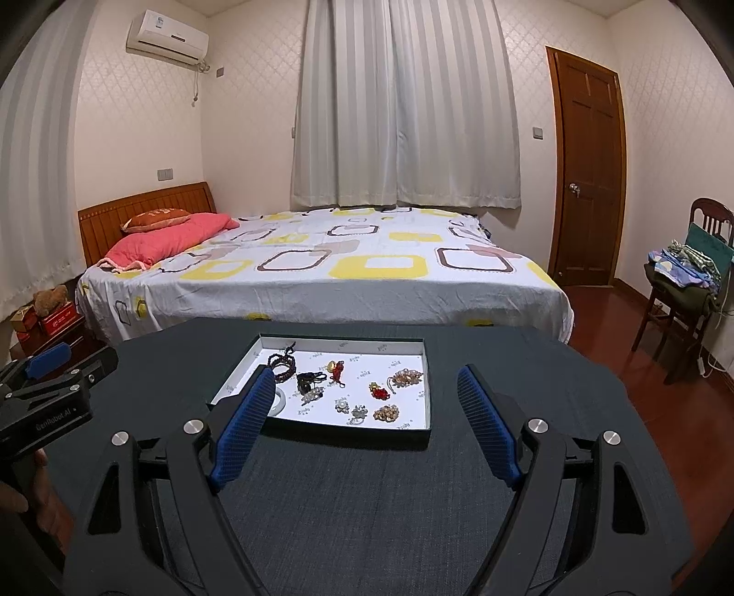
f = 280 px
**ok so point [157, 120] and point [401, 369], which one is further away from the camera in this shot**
Point [157, 120].

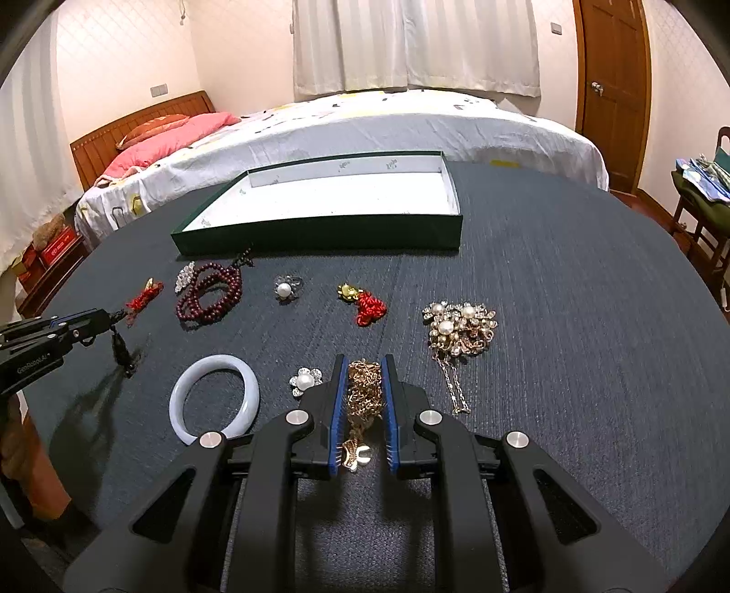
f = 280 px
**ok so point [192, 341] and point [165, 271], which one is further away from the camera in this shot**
Point [165, 271].

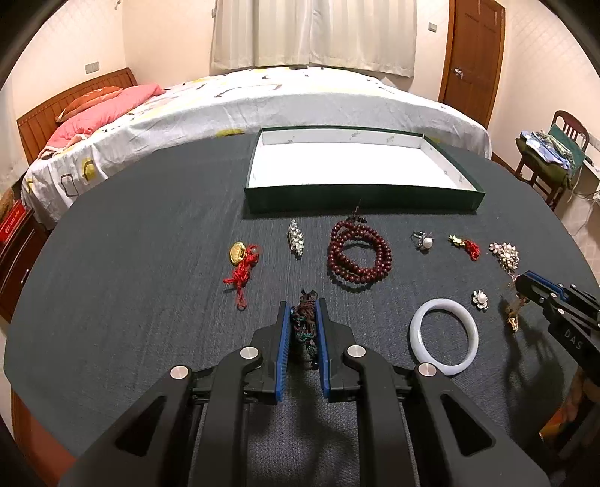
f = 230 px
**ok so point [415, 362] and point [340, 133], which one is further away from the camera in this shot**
Point [340, 133].

